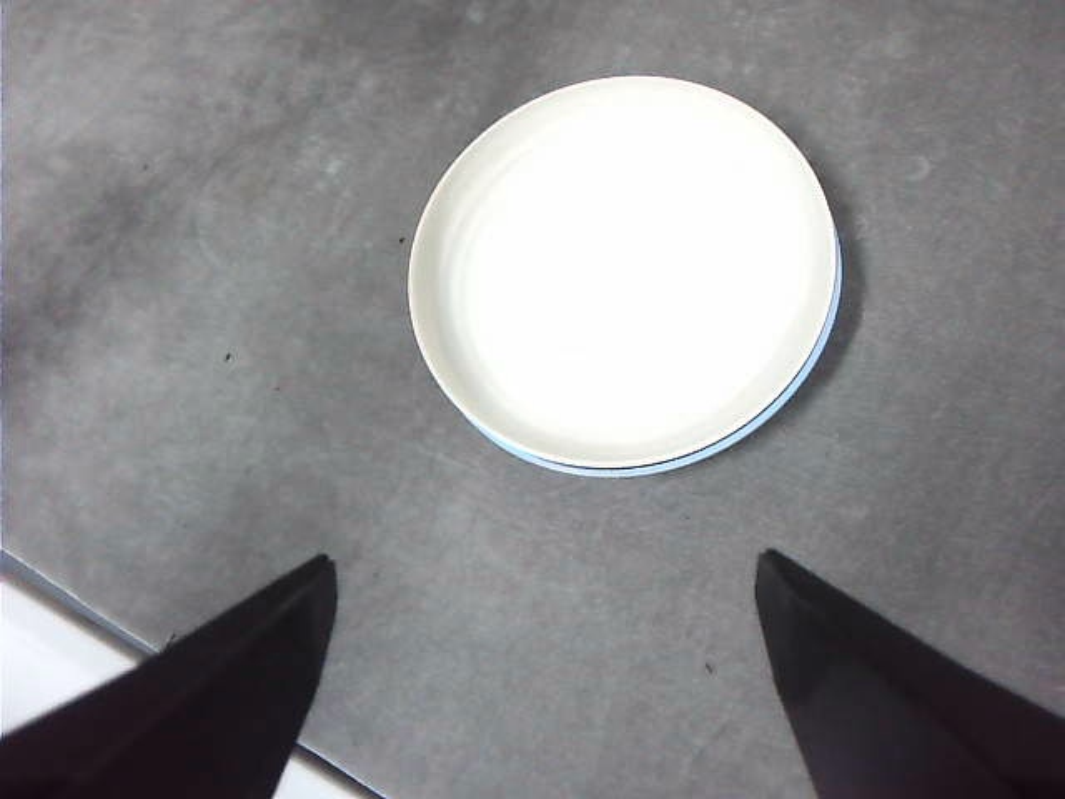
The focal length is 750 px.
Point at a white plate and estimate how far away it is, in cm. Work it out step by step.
Pixel: (624, 267)
Edges: (430, 373), (817, 180)
Span in the image = sqrt((817 - 430)^2 + (373 - 180)^2) = 432 px
Actual span: about 20.5 cm
Depth = focal length * actual span / span in the image = 750 * 20.5 / 432 = 35.6 cm
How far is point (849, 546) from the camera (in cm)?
31.6
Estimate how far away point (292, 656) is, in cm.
10.4
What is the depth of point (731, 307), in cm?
36.8
